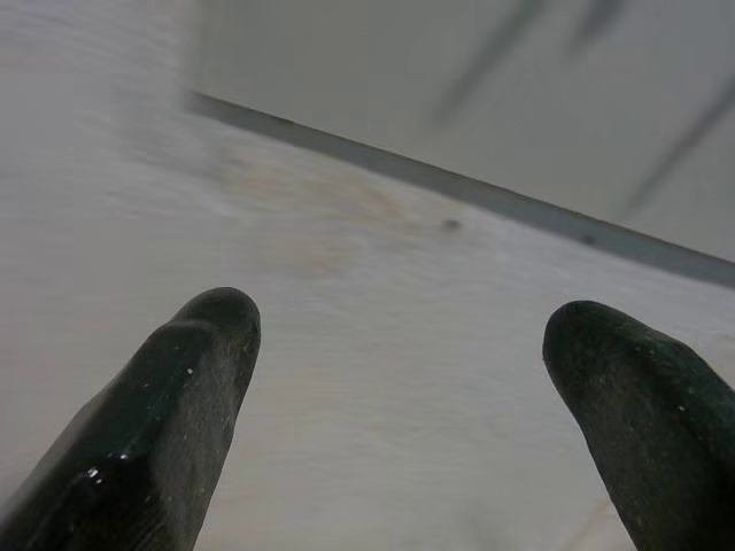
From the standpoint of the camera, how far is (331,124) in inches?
5.57

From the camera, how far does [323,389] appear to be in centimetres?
20.8

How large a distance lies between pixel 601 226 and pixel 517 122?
0.06 m

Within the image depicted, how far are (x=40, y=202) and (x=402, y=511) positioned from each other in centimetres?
23.5

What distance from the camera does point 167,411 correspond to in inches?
2.35

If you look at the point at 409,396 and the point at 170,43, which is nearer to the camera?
the point at 170,43

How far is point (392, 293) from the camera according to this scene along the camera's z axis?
182mm

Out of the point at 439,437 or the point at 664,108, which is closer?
the point at 664,108

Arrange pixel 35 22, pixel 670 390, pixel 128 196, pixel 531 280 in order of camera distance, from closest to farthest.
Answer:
pixel 670 390
pixel 35 22
pixel 128 196
pixel 531 280

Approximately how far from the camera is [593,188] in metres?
0.16

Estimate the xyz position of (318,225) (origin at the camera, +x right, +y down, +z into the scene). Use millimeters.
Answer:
(-19, -18, 163)

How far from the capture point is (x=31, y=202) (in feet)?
0.49

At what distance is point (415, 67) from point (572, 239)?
0.09 metres

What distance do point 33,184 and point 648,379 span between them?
6.76 inches

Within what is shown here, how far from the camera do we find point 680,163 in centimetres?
15.6

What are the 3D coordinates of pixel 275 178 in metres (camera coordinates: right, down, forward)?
(-0.031, -0.032, 0.151)

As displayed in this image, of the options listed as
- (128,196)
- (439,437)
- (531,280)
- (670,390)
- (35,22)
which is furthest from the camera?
(439,437)

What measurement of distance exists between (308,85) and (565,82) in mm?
76

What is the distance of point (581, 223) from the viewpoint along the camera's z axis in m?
0.17

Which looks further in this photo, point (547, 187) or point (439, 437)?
point (439, 437)

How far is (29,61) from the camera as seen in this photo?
12.6cm

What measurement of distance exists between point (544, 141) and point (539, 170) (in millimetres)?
10

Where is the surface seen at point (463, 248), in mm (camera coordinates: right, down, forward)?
(34, -11, 173)
